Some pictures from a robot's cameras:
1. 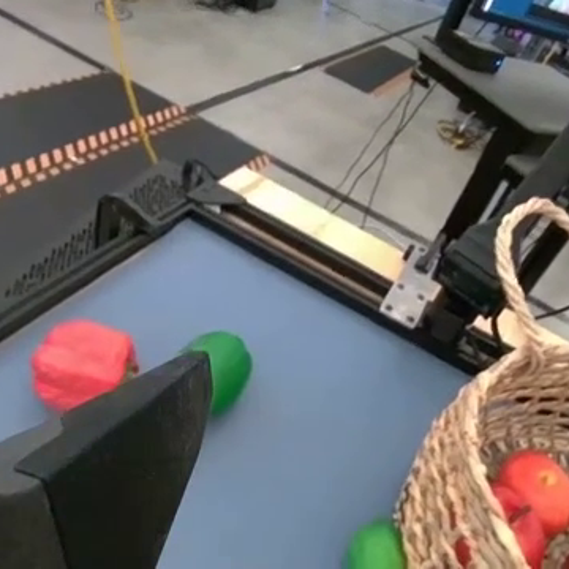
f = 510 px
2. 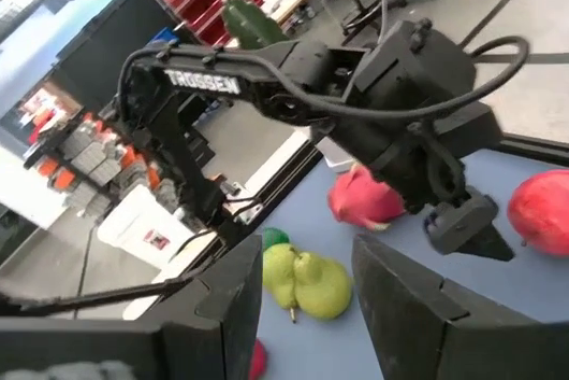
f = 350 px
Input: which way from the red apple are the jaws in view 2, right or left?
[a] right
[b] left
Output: b
